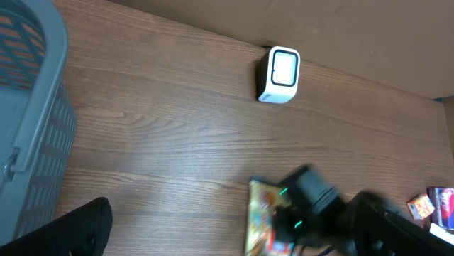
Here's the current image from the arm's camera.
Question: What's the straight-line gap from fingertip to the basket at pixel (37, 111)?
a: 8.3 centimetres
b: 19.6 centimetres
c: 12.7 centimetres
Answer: b

